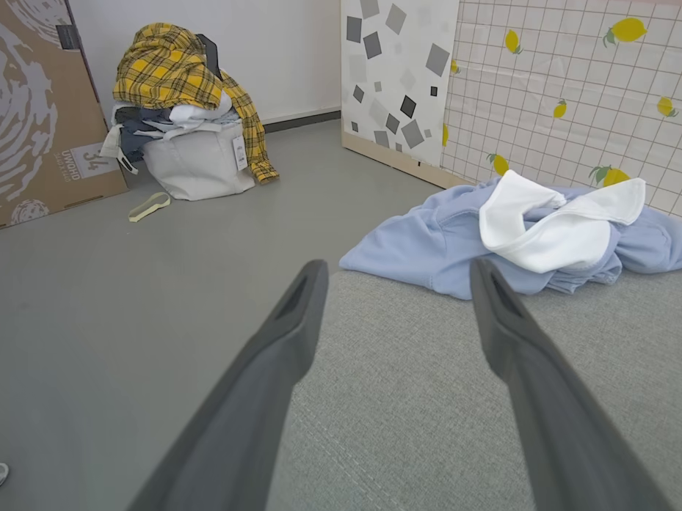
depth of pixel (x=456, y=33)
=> approximately 102.2 cm
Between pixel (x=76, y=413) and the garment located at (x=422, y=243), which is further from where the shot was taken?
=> pixel (x=76, y=413)
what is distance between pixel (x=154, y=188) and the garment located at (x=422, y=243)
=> approximately 132.1 cm
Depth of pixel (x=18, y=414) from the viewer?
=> approximately 67.8 cm
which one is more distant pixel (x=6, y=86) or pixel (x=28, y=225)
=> pixel (x=28, y=225)
